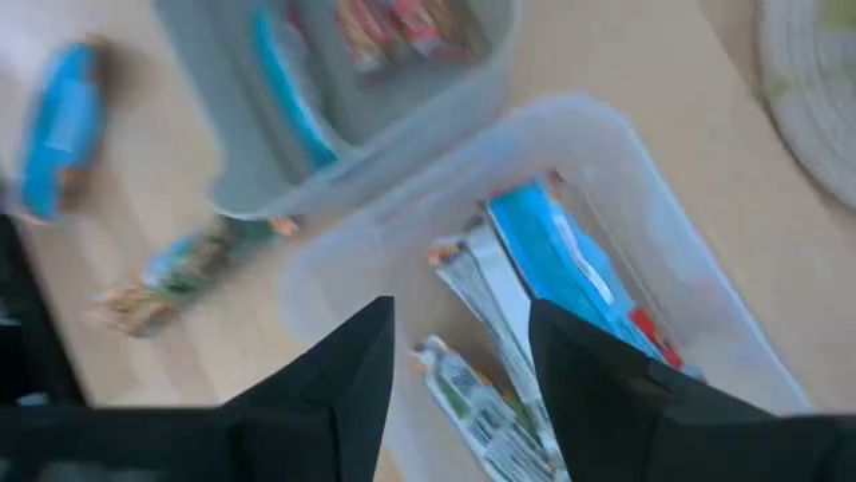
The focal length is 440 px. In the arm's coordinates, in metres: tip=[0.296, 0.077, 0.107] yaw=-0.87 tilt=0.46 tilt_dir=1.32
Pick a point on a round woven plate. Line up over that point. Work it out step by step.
Round woven plate: at (807, 42)
Where the gripper would land: (508, 284)
Gap right in the image ≈ 0.120 m
Gap up in the image ≈ 0.102 m
Image right, in the arm's axes = (cos(yaw), sin(yaw)) = (cos(-0.87), sin(-0.87)) = (0.645, -0.764)
Image up, in the arm's axes = (-sin(yaw), cos(yaw)) = (0.764, 0.645)
Move = gap right × image right + gap up × image up = 0.120 × (0.645, -0.764) + 0.102 × (0.764, 0.645) = (0.155, -0.026) m
Goal = tip + move = (0.296, 0.077) + (0.155, -0.026) = (0.451, 0.051) m
Distance to move = √(0.155² + (-0.026)²) = 0.157 m
Lined up already (within 0.02 m)? 0.157 ≥ 0.02, so no
